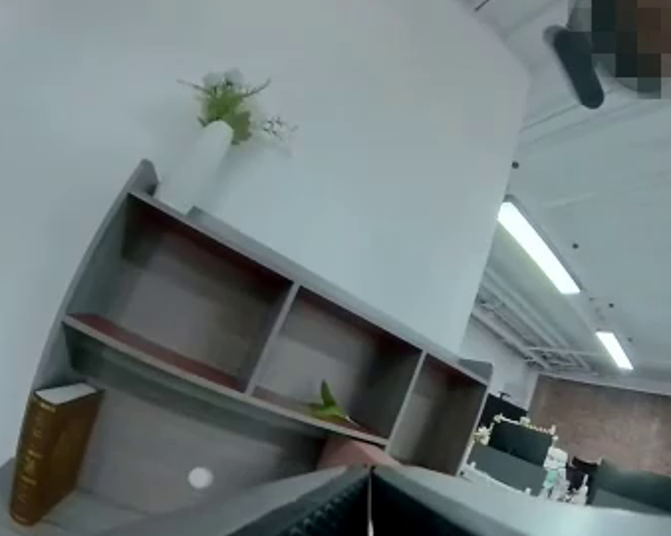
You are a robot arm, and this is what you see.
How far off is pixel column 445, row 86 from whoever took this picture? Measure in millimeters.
around 954 millimeters
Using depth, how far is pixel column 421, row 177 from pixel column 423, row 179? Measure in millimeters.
around 9 millimeters
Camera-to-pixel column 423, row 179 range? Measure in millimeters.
around 848 millimeters
